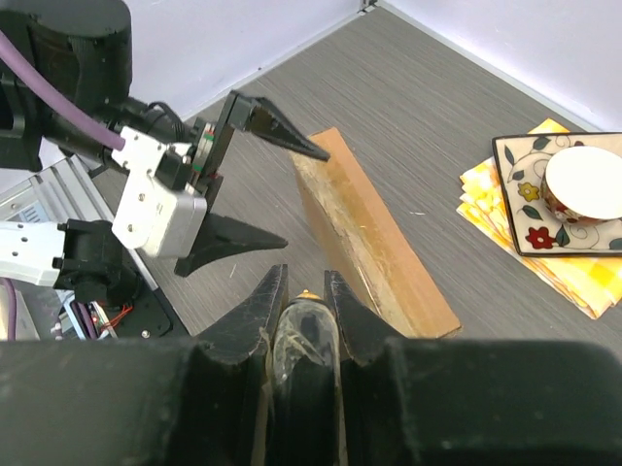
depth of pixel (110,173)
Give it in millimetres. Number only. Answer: 679
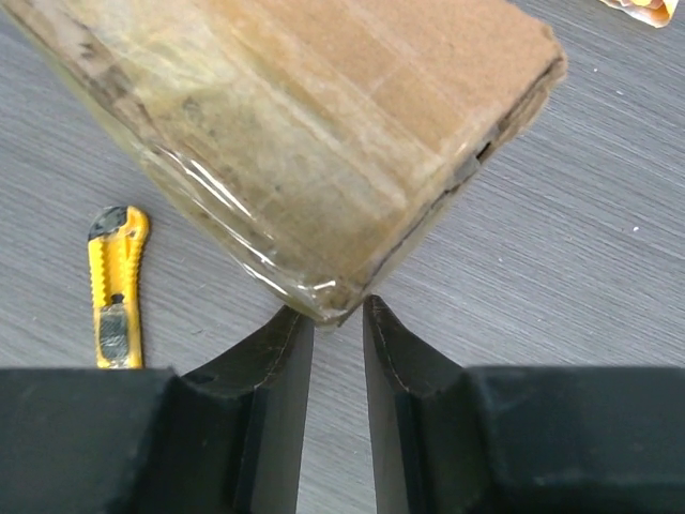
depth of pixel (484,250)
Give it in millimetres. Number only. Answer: 255
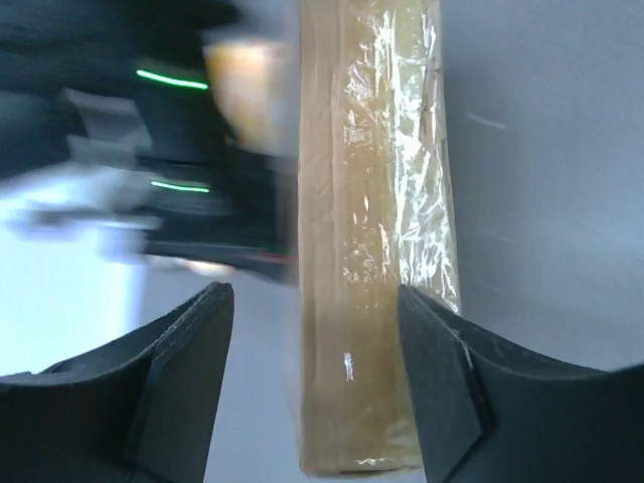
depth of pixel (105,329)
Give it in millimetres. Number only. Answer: 613
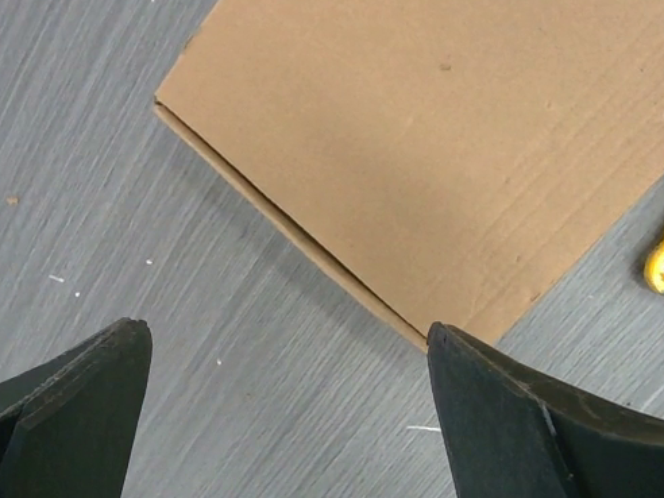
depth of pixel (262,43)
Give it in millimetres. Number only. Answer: 225
